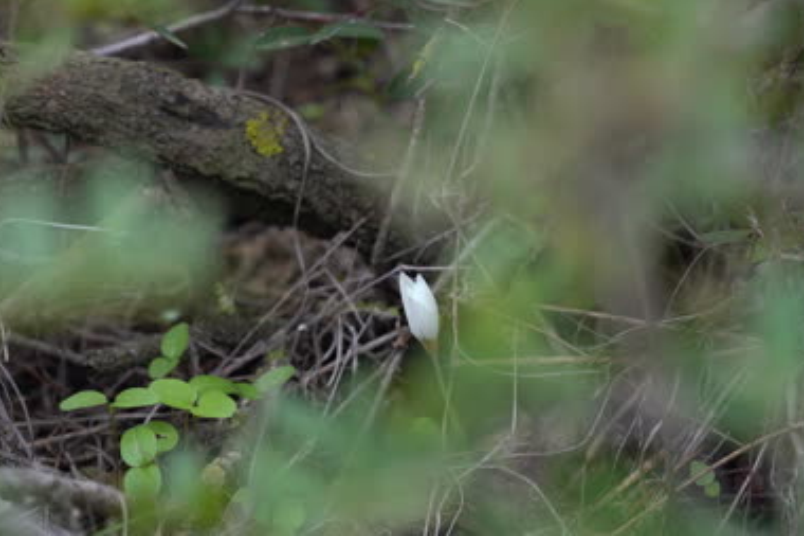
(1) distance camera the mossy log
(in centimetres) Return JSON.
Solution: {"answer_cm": 81}
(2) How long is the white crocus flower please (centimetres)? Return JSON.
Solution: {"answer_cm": 3}
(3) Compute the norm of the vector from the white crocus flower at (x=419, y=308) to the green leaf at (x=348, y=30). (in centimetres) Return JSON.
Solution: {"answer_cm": 19}
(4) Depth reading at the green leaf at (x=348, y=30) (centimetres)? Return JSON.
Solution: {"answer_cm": 84}
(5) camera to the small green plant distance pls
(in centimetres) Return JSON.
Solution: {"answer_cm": 71}
